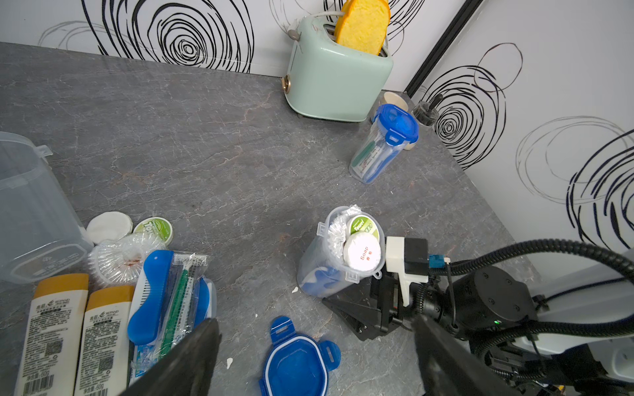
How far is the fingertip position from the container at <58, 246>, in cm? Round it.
approx 30 centimeters
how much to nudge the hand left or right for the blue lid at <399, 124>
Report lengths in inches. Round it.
Maybe 6 inches right.
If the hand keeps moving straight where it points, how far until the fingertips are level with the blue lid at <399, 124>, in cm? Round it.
About 36 centimeters.
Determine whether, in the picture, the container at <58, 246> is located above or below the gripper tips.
In the picture, the container at <58, 246> is above the gripper tips.
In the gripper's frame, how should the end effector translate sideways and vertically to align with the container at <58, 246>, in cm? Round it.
It's 26 centimeters left and 5 centimeters down in the gripper's frame.
